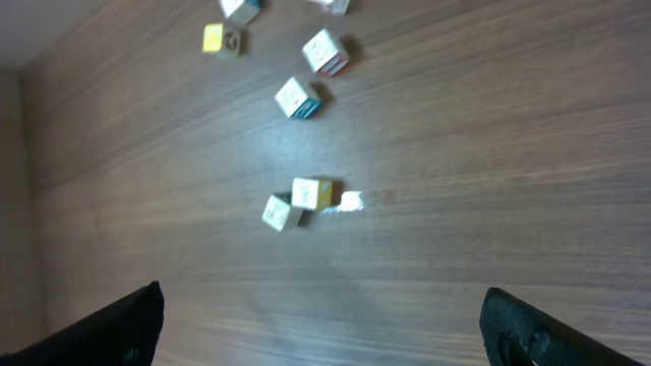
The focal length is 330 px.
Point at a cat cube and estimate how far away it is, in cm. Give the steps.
Position in the image: (281, 217)
Opposite edges: (266, 204), (299, 218)
Size in the image = √((299 − 266)² + (218 − 204)²) = 36 px
Real size ≈ 3.9 cm
Distance from the camera = focal length × real size ÷ size in the image = 330 × 3.9 ÷ 36 = 35.8 cm
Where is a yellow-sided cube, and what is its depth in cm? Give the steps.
Position in the image: (222, 37)
Opposite edges: (205, 37), (240, 41)
Size in the image = √((240 − 205)² + (41 − 37)²) = 35 px
Real size ≈ 4.1 cm
Distance from the camera = focal length × real size ÷ size in the image = 330 × 4.1 ÷ 35 = 38.7 cm
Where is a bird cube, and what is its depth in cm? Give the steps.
Position in the image: (323, 51)
Opposite edges: (312, 39), (338, 70)
Size in the image = √((338 − 312)² + (70 − 39)²) = 40 px
Real size ≈ 3.9 cm
Distance from the camera = focal length × real size ÷ size in the image = 330 × 3.9 ÷ 40 = 32.2 cm
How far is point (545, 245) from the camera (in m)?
0.262
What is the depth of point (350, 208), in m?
0.345
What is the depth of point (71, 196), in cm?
63.1
